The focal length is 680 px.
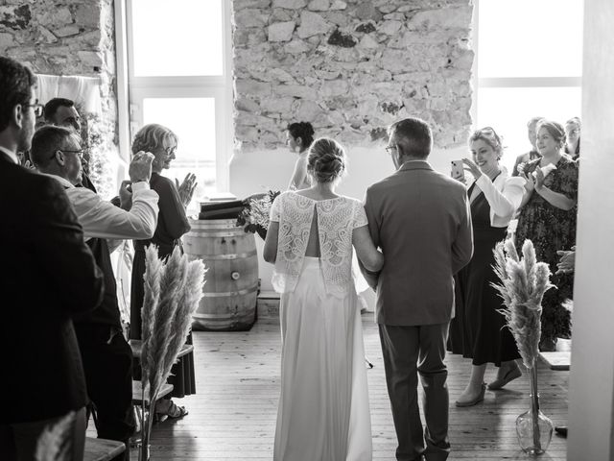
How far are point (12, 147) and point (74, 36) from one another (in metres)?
5.31

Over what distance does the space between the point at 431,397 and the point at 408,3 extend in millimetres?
4580

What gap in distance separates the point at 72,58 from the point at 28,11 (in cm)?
59

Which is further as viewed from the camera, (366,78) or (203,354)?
(366,78)

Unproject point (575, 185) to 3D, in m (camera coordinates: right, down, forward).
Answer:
(1.66, -0.28, 4.20)

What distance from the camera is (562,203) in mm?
4203

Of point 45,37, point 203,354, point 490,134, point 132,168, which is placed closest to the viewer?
point 132,168

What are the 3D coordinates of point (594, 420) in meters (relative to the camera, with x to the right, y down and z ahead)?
(0.96, 0.64, 2.27)

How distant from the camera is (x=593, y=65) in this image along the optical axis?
2.25 metres

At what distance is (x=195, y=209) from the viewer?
714 cm

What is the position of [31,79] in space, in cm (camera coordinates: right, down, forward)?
(-68, -38, 168)

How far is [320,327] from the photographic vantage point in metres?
3.04

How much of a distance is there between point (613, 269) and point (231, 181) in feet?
16.3

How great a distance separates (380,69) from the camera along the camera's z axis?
6574 millimetres

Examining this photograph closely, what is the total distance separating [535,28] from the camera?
6766 millimetres

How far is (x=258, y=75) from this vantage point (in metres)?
6.63

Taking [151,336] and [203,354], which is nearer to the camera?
[151,336]

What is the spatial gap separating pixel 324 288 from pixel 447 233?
0.59 m

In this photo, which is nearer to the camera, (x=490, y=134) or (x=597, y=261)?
(x=597, y=261)

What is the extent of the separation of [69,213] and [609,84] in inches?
65.6

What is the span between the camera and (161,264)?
2693 mm

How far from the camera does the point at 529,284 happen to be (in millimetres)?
3188

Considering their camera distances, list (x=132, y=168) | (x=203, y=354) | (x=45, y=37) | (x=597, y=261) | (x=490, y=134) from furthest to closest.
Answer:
(x=45, y=37)
(x=203, y=354)
(x=490, y=134)
(x=132, y=168)
(x=597, y=261)
